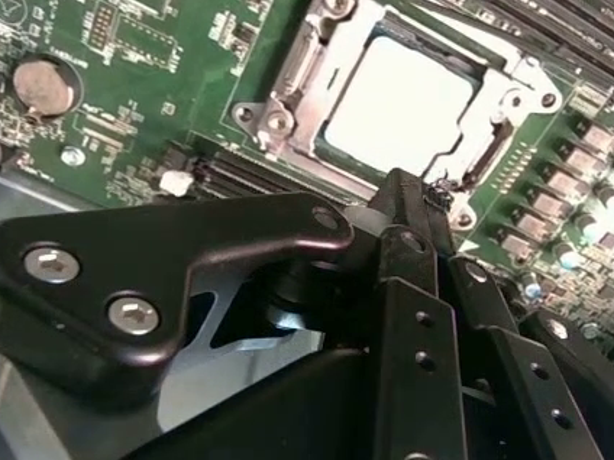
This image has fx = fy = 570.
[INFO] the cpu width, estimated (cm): 4.2
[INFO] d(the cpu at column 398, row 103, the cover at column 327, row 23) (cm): 3.5
